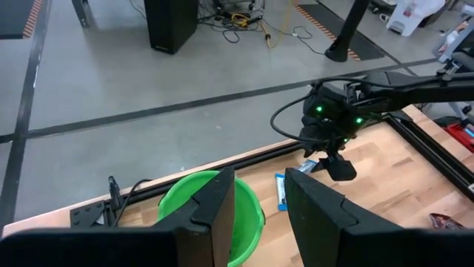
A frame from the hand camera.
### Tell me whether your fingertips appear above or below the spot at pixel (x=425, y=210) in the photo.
above

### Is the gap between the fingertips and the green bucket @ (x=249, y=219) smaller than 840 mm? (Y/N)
Y

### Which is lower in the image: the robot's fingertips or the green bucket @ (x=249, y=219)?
the green bucket @ (x=249, y=219)

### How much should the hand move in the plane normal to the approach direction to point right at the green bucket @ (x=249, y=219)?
7 mm to the right and 229 mm down

